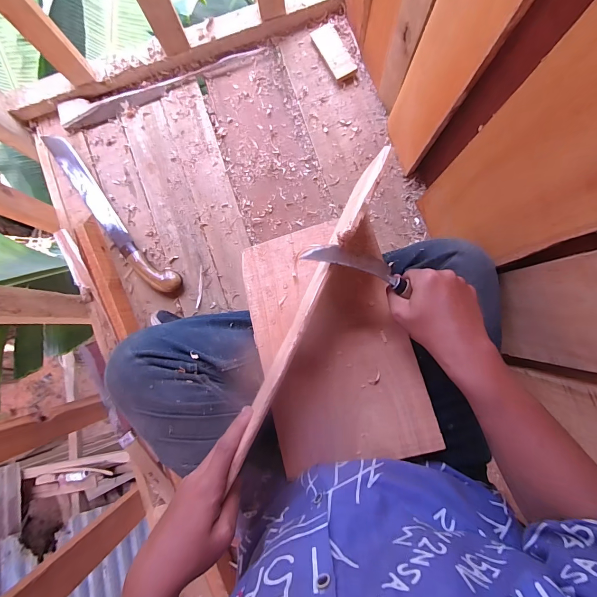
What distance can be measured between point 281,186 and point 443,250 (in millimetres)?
359

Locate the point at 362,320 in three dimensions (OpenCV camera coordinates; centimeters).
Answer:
(8.7, 3.0, 44.6)

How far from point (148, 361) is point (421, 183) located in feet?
1.884

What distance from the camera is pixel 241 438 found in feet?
1.072

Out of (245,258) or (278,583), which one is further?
(245,258)

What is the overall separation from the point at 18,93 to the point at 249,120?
1.557 ft

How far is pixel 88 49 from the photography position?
3.759ft

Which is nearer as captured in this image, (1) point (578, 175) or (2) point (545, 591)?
(2) point (545, 591)

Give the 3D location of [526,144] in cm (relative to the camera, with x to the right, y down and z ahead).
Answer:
(24.2, -16.3, 35.1)

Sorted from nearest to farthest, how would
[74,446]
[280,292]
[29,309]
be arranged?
[280,292] → [29,309] → [74,446]

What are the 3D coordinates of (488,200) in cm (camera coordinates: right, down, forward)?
(25.1, -12.9, 43.6)

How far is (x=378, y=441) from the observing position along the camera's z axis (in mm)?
418

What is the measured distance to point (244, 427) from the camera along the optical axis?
33.1 cm

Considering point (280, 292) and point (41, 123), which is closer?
point (280, 292)

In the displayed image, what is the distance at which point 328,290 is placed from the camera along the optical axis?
454 mm

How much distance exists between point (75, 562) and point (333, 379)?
0.467 m

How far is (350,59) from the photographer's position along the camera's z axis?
653 millimetres

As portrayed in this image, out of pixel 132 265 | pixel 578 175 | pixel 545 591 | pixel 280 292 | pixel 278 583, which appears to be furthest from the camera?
pixel 132 265

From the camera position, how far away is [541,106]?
0.320 metres

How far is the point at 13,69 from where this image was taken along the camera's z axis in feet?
3.734

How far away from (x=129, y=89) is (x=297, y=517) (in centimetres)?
83.4

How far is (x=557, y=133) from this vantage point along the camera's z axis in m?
0.313

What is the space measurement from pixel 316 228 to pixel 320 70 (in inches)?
16.05
